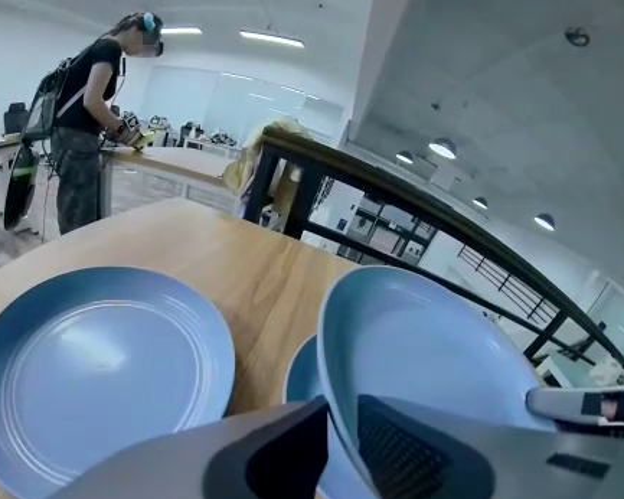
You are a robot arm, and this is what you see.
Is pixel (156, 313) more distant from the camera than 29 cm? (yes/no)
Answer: no
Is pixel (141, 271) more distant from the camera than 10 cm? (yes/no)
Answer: yes
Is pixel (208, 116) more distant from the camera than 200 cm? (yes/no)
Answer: yes
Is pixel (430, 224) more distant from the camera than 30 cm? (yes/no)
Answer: yes
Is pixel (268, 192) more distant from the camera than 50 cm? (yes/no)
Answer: yes
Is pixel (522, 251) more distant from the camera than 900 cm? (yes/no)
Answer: no
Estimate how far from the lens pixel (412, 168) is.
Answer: 596.4 cm
